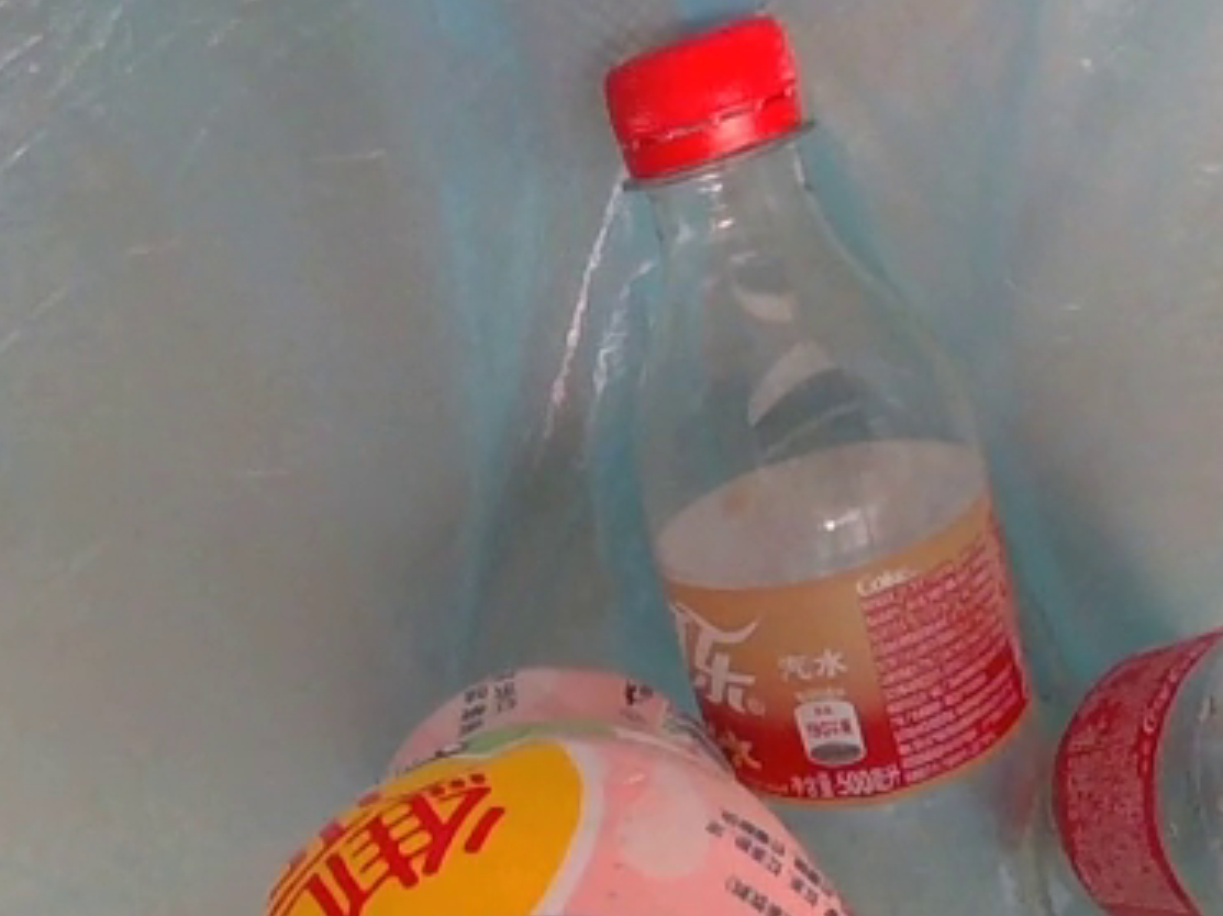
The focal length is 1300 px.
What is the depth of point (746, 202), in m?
0.200
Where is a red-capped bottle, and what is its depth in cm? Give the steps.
Location: (812, 462)
Edges: (667, 593), (993, 521)
Size in pixels = √((993 − 667)² + (593 − 521)²) = 334 px
Physical size ≈ 5.6 cm
Distance from the camera = focal length × physical size / size in pixels = 1300 × 5.6 / 334 = 21.8 cm
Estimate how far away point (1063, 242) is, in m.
0.206
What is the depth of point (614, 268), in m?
0.209
